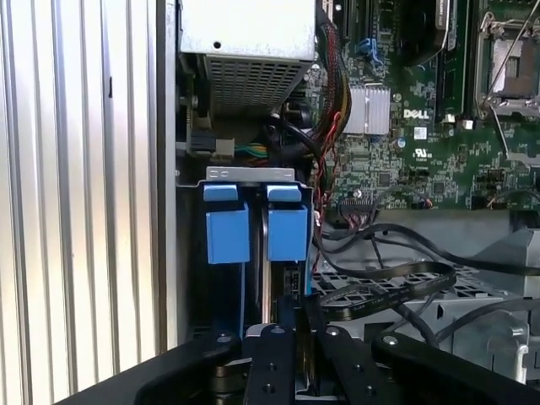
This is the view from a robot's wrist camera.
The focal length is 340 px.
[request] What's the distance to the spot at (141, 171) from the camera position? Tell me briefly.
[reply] From the viewpoint of this photo, the spot at (141, 171) is 30.1 cm away.
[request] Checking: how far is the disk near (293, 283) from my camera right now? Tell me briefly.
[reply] The disk near (293, 283) lies at roughly 17.8 cm from the camera.
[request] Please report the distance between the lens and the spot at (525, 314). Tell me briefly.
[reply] The spot at (525, 314) appears at a camera distance of 26.3 cm.
